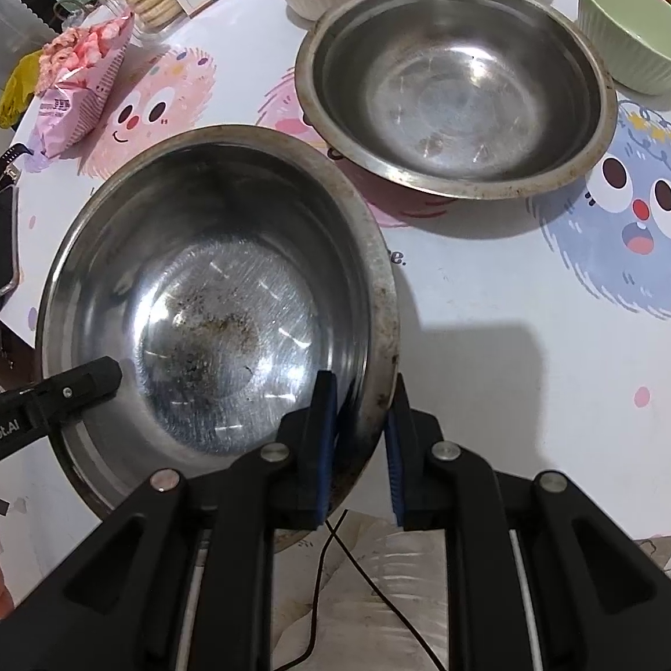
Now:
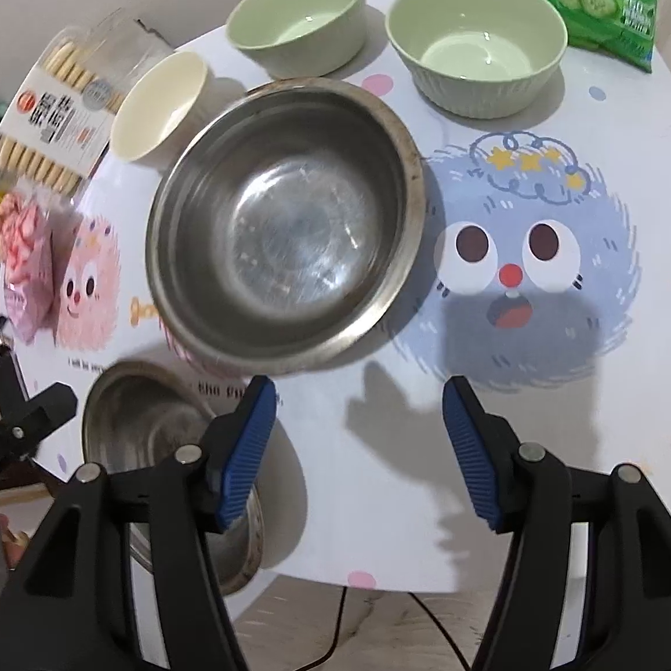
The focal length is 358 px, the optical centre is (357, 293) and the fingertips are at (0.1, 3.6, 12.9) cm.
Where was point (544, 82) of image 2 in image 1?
out of view
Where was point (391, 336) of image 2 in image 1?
[541, 224]
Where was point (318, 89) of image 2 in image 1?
[527, 1]
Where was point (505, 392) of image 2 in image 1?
[628, 310]
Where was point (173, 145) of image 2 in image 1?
out of view
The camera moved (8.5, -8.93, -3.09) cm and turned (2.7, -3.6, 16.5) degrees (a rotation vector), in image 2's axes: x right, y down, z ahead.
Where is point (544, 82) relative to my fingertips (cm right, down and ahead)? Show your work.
In image 1: out of view, so can't triangulate
Depth ≈ 16.6 cm
Right of the camera ≈ 11.3 cm
Down from the camera ≈ -12.7 cm
From the fingertips = (right, down, depth) − fingertips = (11.3, -12.7, 16.6) − (0.1, 3.6, 12.9) = (11.2, -16.3, 3.7) cm
Between the fingers? no
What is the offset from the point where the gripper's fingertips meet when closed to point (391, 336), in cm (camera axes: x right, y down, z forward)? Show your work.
In image 1: (541, 224)
Lens distortion: too large to triangulate
Depth ≈ 21.4 cm
Right of the camera = (x − centre x) × depth ÷ focal length = (391 − 357) × 21.4 ÷ 358 = 2.0 cm
Down from the camera = (y − centre y) × depth ÷ focal length = (336 − 293) × 21.4 ÷ 358 = 2.6 cm
From the fingertips = (right, down, depth) − fingertips = (2.0, 2.6, 21.4) − (0.1, 3.6, 12.9) = (1.9, -1.0, 8.5) cm
Between the fingers? no
